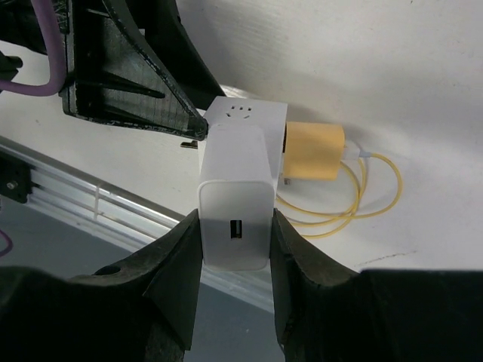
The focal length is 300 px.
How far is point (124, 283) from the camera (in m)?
0.060
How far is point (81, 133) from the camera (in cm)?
36.4
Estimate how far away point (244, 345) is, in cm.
47.5
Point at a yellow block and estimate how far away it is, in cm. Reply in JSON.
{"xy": [314, 145], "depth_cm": 21.5}
